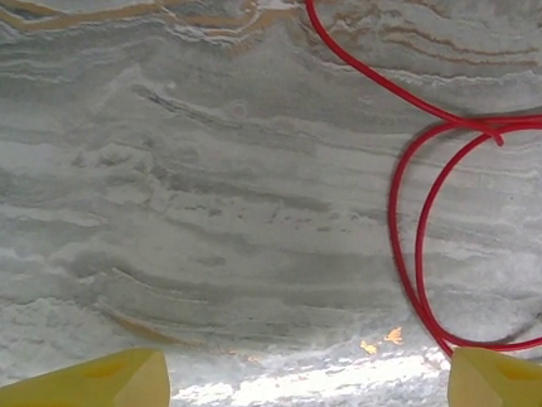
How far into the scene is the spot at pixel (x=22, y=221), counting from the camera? around 12.0 cm
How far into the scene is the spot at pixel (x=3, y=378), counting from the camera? around 12.4 cm
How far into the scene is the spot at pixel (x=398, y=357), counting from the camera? around 13.2 cm
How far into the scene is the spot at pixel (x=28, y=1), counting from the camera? around 11.5 cm
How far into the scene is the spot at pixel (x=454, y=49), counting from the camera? around 12.4 cm
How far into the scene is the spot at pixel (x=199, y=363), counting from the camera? around 12.8 cm
